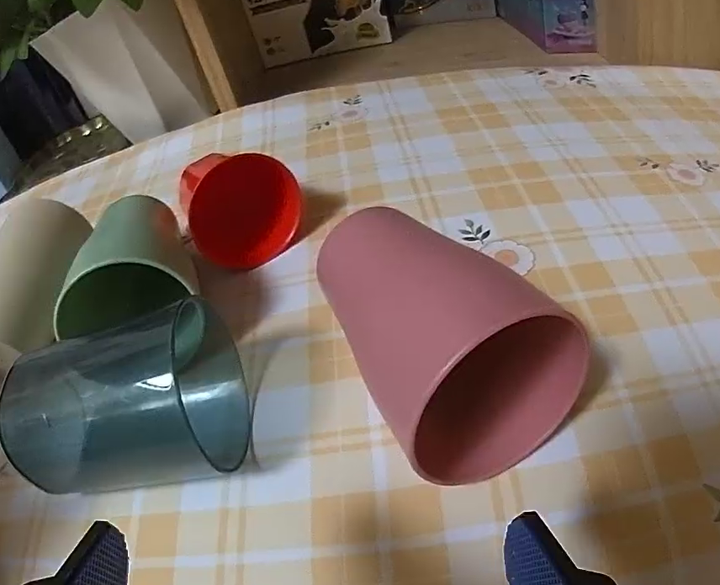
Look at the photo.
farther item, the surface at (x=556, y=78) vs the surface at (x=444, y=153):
the surface at (x=556, y=78)
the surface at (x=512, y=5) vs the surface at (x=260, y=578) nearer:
the surface at (x=260, y=578)
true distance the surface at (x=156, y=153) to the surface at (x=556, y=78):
383 mm
